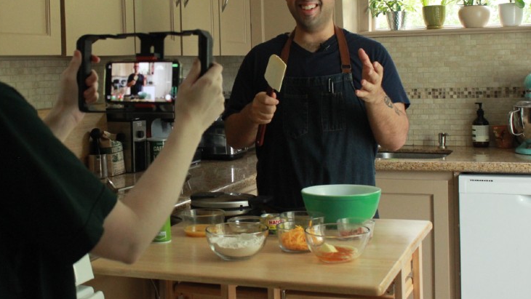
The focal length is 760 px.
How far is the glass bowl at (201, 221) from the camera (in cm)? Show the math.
Edge pixels: (183, 221), (224, 221)
Actual span ≈ 11.0 cm
Span in pixels = 224 − 183 = 41 px
Distance = focal length × actual span ÷ span in pixels = 760 × 11.0 ÷ 41 = 203.9 cm
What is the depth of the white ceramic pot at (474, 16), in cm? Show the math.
Edge pixels: (458, 15), (490, 15)
Actual span ≈ 15.8 cm
Span in pixels = 490 − 458 = 32 px
Distance = focal length × actual span ÷ span in pixels = 760 × 15.8 ÷ 32 = 375.2 cm
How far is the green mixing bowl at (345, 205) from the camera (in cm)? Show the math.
Edge pixels: (302, 201), (379, 201)
Actual span ≈ 19.0 cm
Span in pixels = 379 − 302 = 77 px
Distance = focal length × actual span ÷ span in pixels = 760 × 19.0 ÷ 77 = 187.5 cm
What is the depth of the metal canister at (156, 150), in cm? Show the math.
Edge pixels: (147, 138), (147, 166)
Actual span ≈ 11.3 cm
Span in pixels = 166 − 138 = 28 px
Distance = focal length × actual span ÷ span in pixels = 760 × 11.3 ÷ 28 = 306.7 cm
